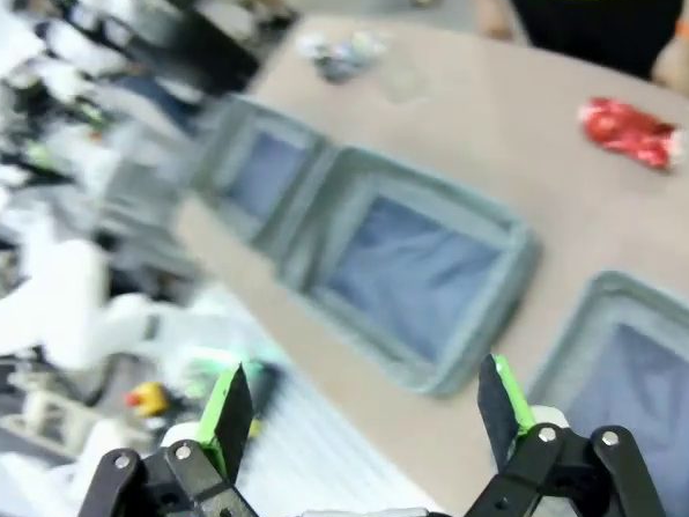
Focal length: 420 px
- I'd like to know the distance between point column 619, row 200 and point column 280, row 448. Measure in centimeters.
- ~69.6cm.
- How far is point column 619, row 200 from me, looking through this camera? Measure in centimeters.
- ~41.3cm.
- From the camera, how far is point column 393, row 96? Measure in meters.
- ~0.660m.
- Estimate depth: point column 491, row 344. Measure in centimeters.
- ~44.2cm.
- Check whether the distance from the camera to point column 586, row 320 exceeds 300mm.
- Yep.
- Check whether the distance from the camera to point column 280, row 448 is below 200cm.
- Yep.
